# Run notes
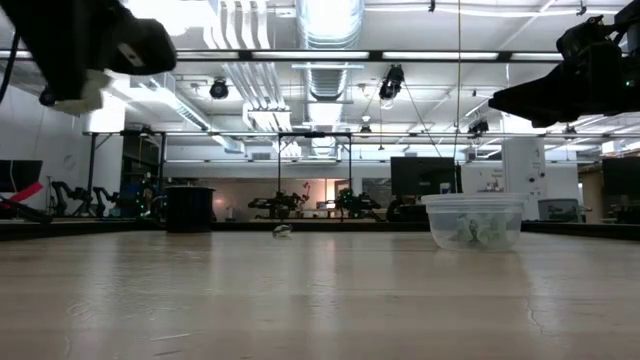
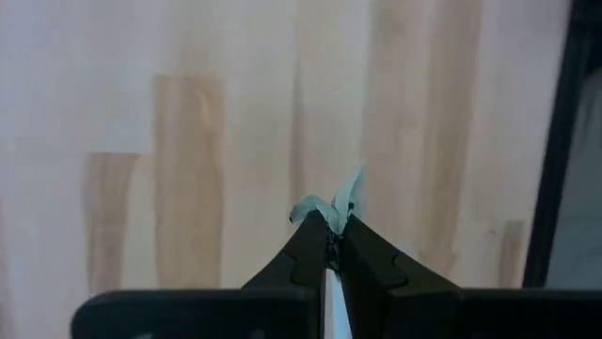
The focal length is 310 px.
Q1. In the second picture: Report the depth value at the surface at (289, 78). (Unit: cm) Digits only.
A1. 23.9

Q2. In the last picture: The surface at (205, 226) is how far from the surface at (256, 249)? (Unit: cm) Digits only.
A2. 4.5

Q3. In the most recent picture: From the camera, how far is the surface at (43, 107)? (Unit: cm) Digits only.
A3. 21.1

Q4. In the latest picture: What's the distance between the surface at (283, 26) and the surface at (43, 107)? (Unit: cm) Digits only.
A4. 18.1

